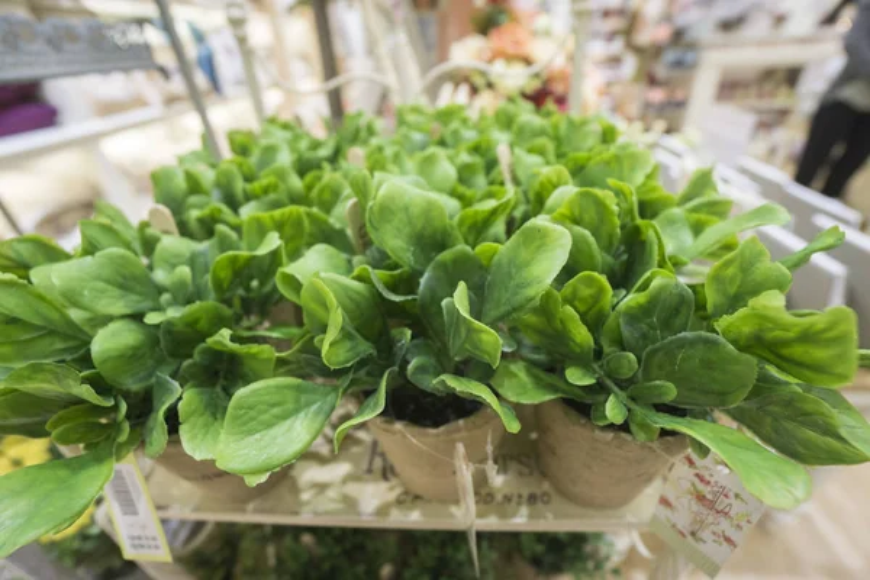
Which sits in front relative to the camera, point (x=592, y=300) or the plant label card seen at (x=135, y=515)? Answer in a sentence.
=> Weighing point (x=592, y=300) against the plant label card seen at (x=135, y=515) for camera distance, the nearer is point (x=592, y=300).
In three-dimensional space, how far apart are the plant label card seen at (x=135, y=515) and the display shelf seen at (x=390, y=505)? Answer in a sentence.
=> Taking depth into account, the plant label card seen at (x=135, y=515) and the display shelf seen at (x=390, y=505) are 17.3cm apart.
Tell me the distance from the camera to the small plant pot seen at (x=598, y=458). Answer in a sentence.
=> The range from the camera to the small plant pot seen at (x=598, y=458) is 33.2cm.
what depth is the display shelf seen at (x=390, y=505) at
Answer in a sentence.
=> In camera coordinates, the display shelf seen at (x=390, y=505) has a depth of 40.4cm.
